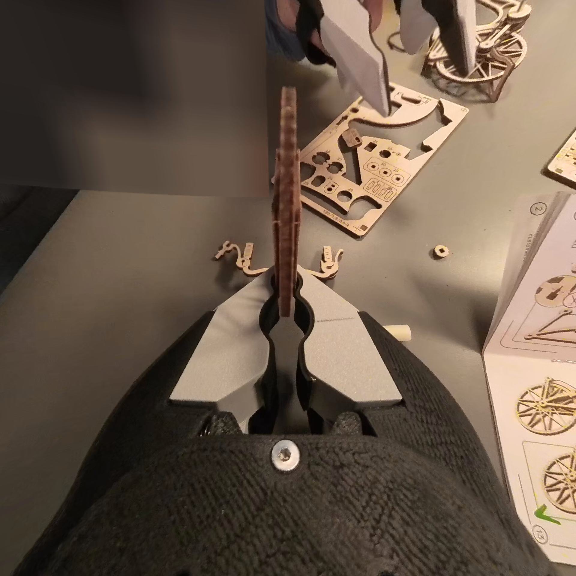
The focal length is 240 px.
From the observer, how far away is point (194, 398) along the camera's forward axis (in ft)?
0.214

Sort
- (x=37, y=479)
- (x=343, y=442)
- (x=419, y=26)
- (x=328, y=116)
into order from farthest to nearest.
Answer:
(x=328, y=116) > (x=419, y=26) > (x=37, y=479) > (x=343, y=442)

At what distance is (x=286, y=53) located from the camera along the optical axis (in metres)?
0.239

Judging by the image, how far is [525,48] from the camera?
0.209m

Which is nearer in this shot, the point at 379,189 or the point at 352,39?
the point at 352,39

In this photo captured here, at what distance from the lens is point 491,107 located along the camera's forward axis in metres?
0.217

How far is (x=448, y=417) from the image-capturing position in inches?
2.39

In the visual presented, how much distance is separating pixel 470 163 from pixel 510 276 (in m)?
0.118

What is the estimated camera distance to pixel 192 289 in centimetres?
17.0

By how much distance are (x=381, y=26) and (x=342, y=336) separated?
0.386 m

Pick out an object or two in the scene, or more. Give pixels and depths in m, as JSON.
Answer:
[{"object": "punched-out parts sheet", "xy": [374, 174], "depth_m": 0.194}, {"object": "illustrated instruction booklet", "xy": [542, 311], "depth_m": 0.123}]

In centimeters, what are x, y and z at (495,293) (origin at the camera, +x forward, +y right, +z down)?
(15.4, 13.2, 0.4)

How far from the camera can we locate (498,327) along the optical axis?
132 millimetres

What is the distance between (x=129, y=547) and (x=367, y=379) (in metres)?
0.060

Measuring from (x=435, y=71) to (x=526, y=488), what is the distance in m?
0.336

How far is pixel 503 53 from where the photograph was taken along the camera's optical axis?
0.710ft

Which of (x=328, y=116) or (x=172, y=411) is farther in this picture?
(x=328, y=116)

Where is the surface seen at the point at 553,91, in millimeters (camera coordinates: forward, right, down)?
(219, 241, -178)
